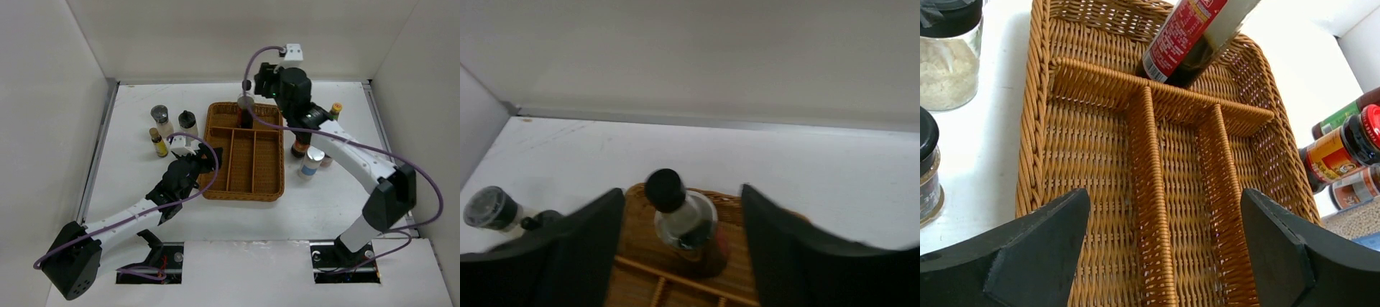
Operator: How far does the tall bottle @ [1202, 16] sit to either side of the jaws (cm)? No need to be exact. Reply in plain English.
Robot: To be in line with the tall bottle @ [1202, 16], the fingertips should slide 3 cm to the right.
Operator: Determine the axial distance between the fingertips and the tall bottle @ [1202, 16]. Answer in cm. No need to be exact. Reply in plain English.
Robot: The fingertips would come level with the tall bottle @ [1202, 16] after a forward move of 20 cm.
